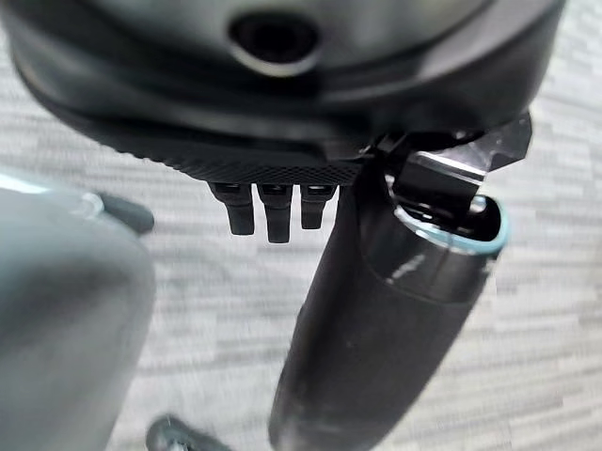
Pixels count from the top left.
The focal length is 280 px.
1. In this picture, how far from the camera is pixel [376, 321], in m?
Approx. 0.074 m
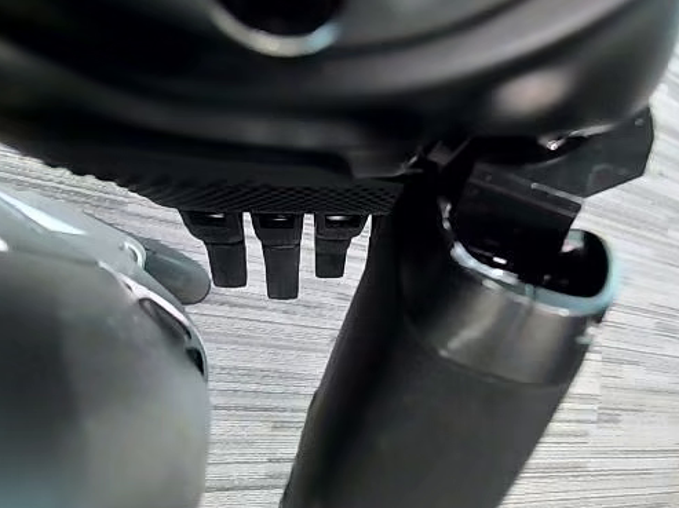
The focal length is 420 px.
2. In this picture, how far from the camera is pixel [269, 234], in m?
Approx. 0.118 m
